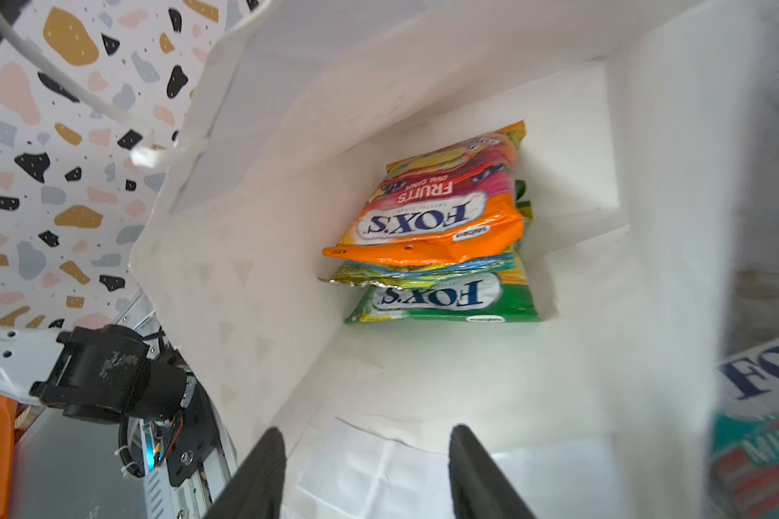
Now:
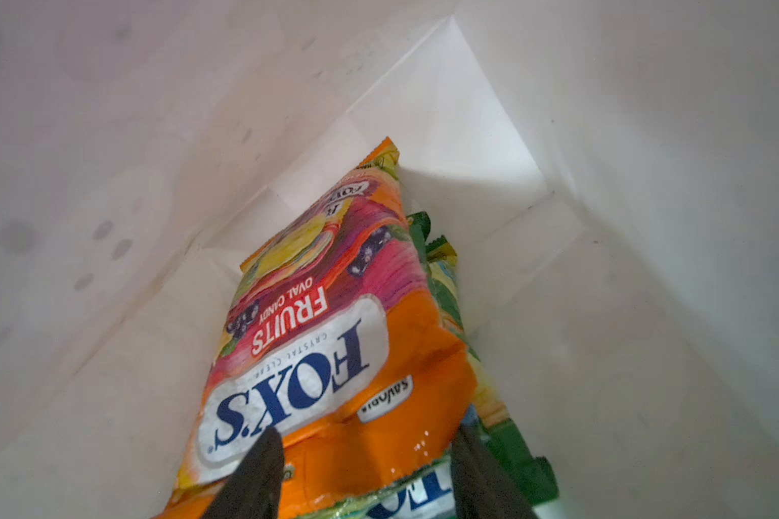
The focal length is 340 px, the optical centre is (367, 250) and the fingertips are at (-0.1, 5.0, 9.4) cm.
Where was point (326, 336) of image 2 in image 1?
[446, 205]
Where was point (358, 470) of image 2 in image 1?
[448, 256]
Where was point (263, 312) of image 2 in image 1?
[409, 185]
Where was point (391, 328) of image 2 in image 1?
[486, 205]
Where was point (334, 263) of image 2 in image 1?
[463, 172]
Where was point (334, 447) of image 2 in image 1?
[435, 246]
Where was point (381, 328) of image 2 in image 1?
[480, 205]
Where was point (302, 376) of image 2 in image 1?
[425, 218]
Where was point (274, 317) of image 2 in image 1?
[416, 188]
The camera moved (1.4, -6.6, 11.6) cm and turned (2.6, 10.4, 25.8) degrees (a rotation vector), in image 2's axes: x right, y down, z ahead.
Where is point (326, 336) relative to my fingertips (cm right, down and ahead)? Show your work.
In image 1: (446, 205)
Lens distortion: small
With the camera's turn undone = (446, 205) rotated by (-2.6, -10.4, -25.8) degrees = (361, 205)
Shift in y = 205 − 336 = -131 px
Pixels from centre = 205 − 250 = -45 px
Depth = (focal length × move down − pixels from centre × move ahead) ÷ shift = (340 × (-6.6) − (-45) × 11.6) ÷ (-131) = (-2244 − (-522)) ÷ (-131) = -1722 ÷ (-131) = 13.1 cm
Right of the camera ≈ -1.6 cm
Down from the camera ≈ 3.1 cm
From the fingertips = (right, down, depth) − fingertips = (-1.6, 3.1, 13.1) − (-0.1, 5.0, 9.4) = (-1.5, -1.9, 3.7) cm
Would the fingertips close on that exact spot? no
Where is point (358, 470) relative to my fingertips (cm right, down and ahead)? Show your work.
In image 1: (448, 256)
Lens distortion: small
With the camera's turn undone = (448, 256) rotated by (-2.6, -10.4, -25.8) degrees = (385, 249)
Shift in y = 249 − 470 = -221 px
Pixels from centre = 249 − 250 = -1 px
Depth = (focal length × move down − pixels from centre × move ahead) ÷ shift = (340 × (-6.6) − (-1) × 11.6) ÷ (-221) = (-2244 − (-11.6)) ÷ (-221) = -2232.4 ÷ (-221) = 10.1 cm
Right of the camera ≈ -0.2 cm
Down from the camera ≈ 6.1 cm
From the fingertips = (right, down, depth) − fingertips = (-0.2, 6.1, 10.1) − (-0.1, 5.0, 9.4) = (-0.1, 1.1, 0.7) cm
Would the fingertips close on that exact spot? maybe
